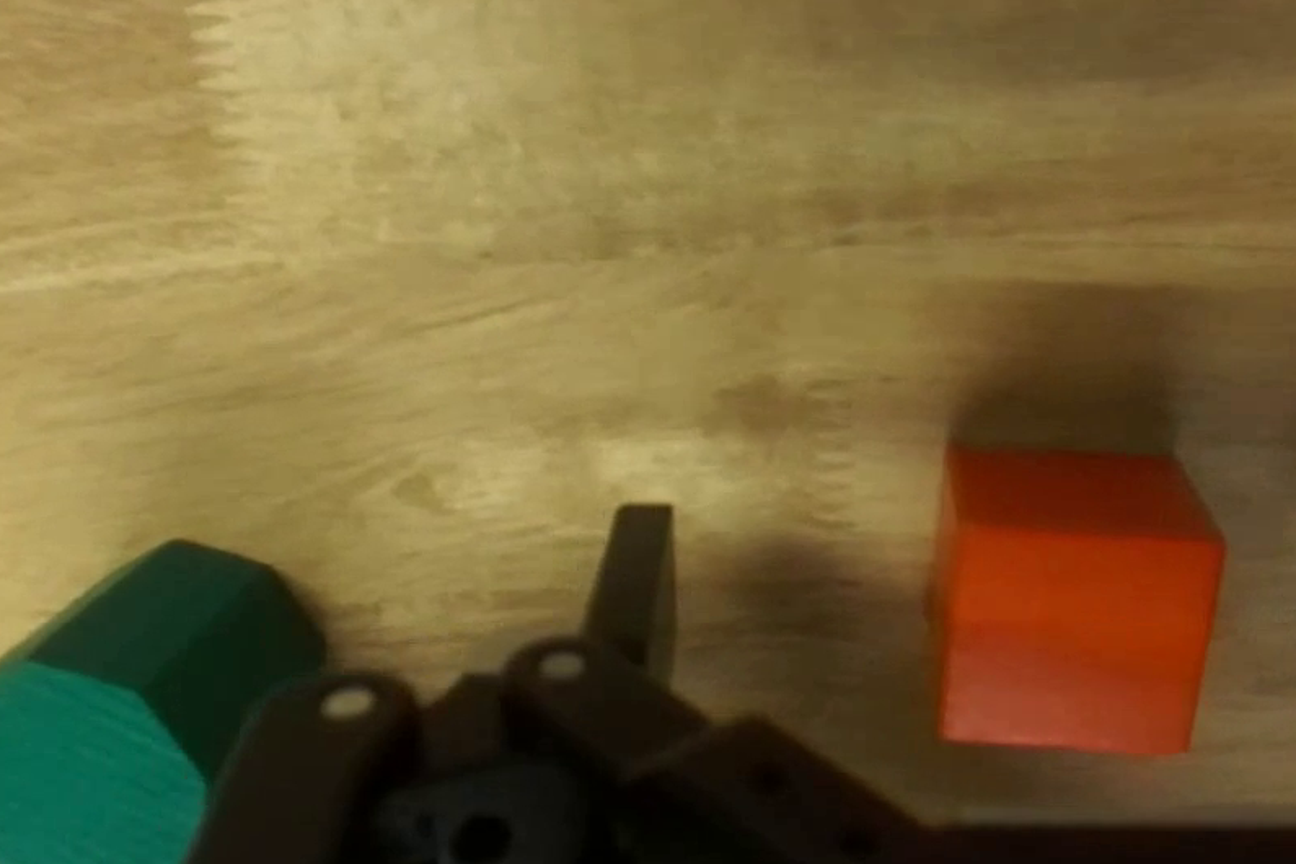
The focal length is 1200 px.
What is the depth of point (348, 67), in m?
0.163
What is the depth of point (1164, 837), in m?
0.094
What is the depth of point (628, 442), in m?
0.178
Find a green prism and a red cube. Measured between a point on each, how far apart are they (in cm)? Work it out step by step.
Green prism: pixel (79, 776), depth ≈ 16.0 cm
Red cube: pixel (1073, 631), depth ≈ 14.7 cm
Offset across the image ≈ 13.1 cm
Depth offset = 16.0 - 14.7 = 1.3 cm
Distance = √(offset across the image² + depth offset²) = √(13.1² + 1.3²) = 13.2 cm
